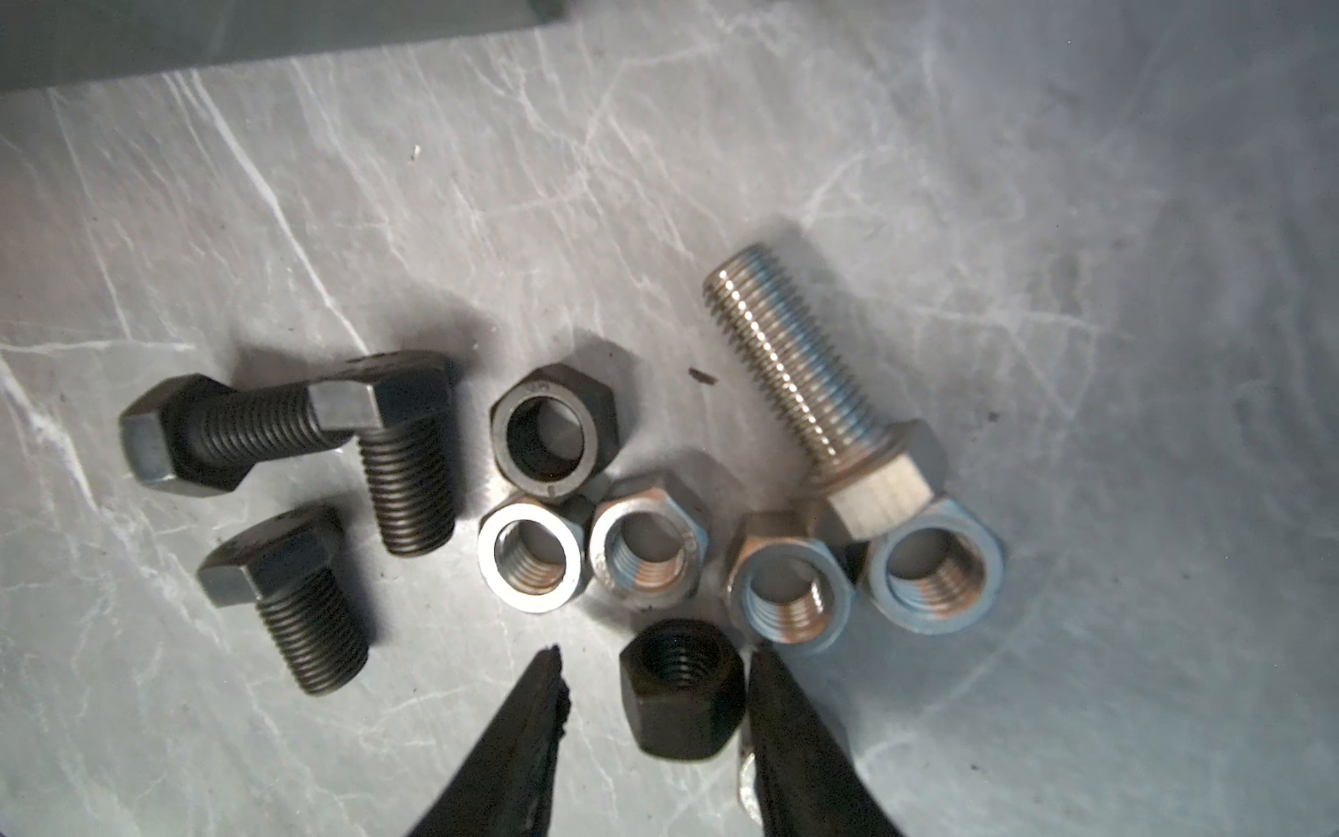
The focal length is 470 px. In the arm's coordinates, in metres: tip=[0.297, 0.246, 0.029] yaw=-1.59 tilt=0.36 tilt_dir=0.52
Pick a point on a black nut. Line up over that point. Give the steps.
Black nut: pixel (681, 699)
Going straight down, the gripper lands at: (648, 673)
Offset right in the picture ~ 0.007 m
Offset up in the picture ~ 0.000 m
Picture right, in the arm's axes = (cos(yaw), sin(yaw)) = (cos(-1.59), sin(-1.59)) = (-0.019, -1.000)
Picture up, in the arm's axes = (-sin(yaw), cos(yaw)) = (1.000, -0.019)
Move = offset right * picture right + offset up * picture up = 0.007 * (-0.019, -1.000) + 0.000 * (1.000, -0.019) = (0.000, -0.007) m
New position = tip + move = (0.297, 0.246) + (0.000, -0.007) = (0.297, 0.239) m
Length of the move = sqrt(0.000**2 + (-0.007)**2) = 0.007 m
Lined up before the move (within 0.02 m)? 0.007 < 0.02, so yes
